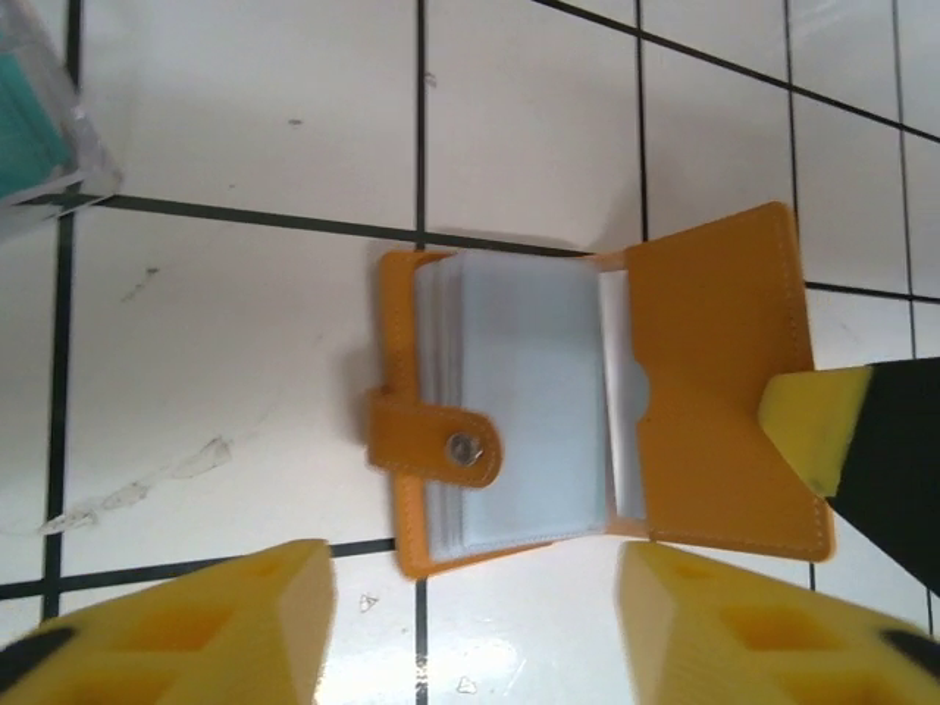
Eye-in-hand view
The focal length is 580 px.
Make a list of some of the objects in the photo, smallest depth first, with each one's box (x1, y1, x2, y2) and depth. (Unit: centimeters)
1. clear plastic teal box: [0, 0, 120, 241], 13.8 cm
2. orange leather card holder: [369, 204, 833, 579], 18.1 cm

